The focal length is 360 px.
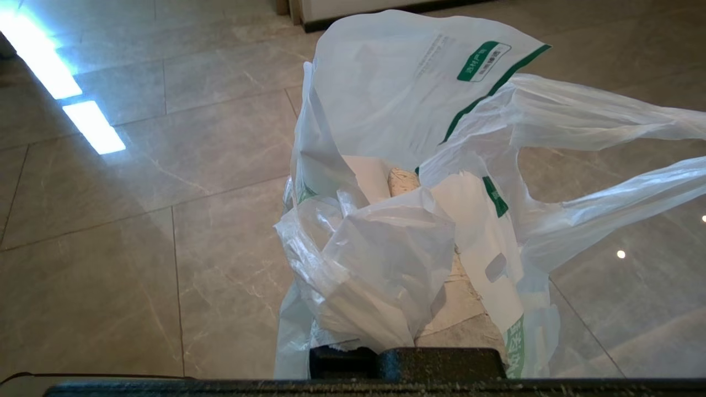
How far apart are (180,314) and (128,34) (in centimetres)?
138.3

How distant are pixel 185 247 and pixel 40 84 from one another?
3.326 ft

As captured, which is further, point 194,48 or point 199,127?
point 194,48

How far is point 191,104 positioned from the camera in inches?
49.04

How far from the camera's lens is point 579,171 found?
1.06m

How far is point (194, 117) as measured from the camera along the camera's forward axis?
119.8 cm

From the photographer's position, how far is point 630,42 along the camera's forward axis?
1.54 metres

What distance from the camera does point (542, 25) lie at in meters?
1.62

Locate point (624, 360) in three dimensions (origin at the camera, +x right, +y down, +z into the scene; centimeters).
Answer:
(56.9, 33.8, 73.6)

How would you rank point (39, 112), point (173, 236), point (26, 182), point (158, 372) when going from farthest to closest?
point (39, 112), point (26, 182), point (173, 236), point (158, 372)

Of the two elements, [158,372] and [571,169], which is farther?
[571,169]

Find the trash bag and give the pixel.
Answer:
(397,110)

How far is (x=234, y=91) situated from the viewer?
128.8cm

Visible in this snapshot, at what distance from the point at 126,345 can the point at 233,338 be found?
22.3cm

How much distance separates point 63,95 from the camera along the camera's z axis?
4.182 ft

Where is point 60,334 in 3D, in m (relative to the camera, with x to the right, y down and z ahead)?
(-0.625, 0.290, 0.755)

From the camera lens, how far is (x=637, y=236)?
36.35 inches

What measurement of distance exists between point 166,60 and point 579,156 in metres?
1.53
